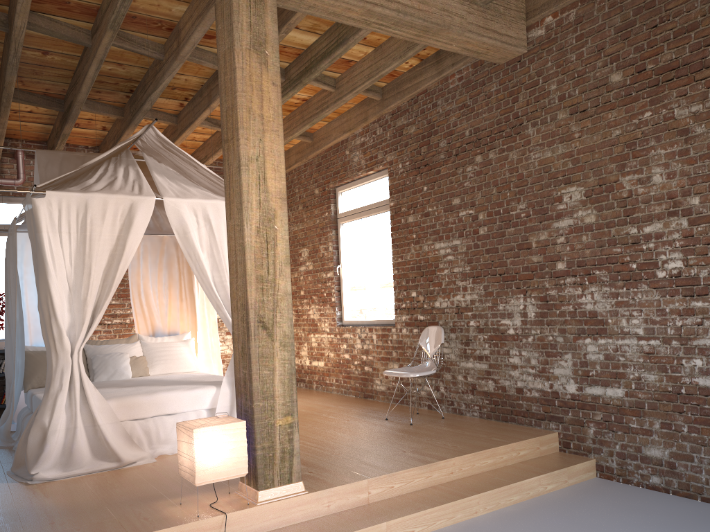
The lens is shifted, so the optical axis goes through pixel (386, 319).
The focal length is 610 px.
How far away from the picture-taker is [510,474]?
4.49 m

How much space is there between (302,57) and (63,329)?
3.25 meters

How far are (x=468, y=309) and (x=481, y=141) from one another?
61.7 inches

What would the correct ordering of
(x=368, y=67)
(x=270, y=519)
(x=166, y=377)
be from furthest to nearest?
(x=166, y=377), (x=368, y=67), (x=270, y=519)

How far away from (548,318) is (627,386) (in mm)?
875

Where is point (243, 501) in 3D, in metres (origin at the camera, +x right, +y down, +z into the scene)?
(-0.84, 1.09, 3.64)

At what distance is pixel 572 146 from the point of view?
4.81m

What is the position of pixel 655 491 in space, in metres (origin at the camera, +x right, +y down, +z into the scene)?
(1.93, 1.23, 4.37)

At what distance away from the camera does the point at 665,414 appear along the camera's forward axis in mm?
4284

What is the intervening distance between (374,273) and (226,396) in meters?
2.67

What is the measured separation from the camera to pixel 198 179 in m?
5.47

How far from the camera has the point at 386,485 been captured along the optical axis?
13.3 feet

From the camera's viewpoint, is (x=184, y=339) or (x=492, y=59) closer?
(x=492, y=59)

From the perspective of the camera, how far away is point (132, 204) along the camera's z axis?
4.82m

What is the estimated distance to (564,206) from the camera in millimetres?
4896

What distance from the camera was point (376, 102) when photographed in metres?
6.85

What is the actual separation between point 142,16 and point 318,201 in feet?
11.5

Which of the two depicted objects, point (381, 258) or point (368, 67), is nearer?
point (368, 67)

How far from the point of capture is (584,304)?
4786 millimetres

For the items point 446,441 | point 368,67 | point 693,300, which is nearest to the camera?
point 693,300

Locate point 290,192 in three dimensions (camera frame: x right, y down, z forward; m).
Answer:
(-1.38, -1.82, 8.80)

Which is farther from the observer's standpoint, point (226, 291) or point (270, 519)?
point (226, 291)

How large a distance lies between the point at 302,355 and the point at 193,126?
3.47 m
